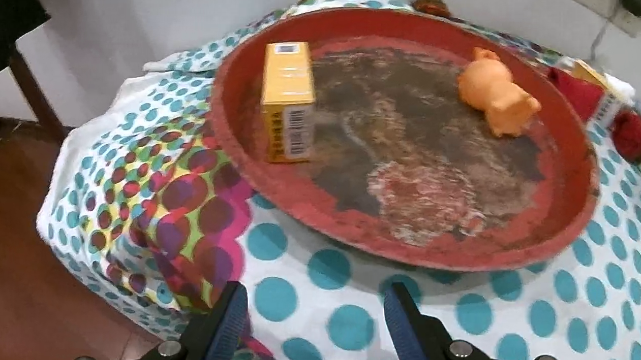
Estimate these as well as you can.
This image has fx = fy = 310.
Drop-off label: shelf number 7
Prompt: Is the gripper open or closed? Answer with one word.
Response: Open

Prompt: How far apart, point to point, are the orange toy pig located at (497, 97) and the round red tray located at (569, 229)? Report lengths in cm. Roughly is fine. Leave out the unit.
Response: 13

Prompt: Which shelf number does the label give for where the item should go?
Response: The item should go on shelf number 7.

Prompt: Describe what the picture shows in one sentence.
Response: A gripper is in front of a round, worn red tray holding a yellow box and an orange toy, on a surface covered with a dotted cloth.

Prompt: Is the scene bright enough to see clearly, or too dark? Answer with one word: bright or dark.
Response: Bright

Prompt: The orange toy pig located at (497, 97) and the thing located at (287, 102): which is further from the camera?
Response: orange toy pig

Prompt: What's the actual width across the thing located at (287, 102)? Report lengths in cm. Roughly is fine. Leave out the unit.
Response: 3

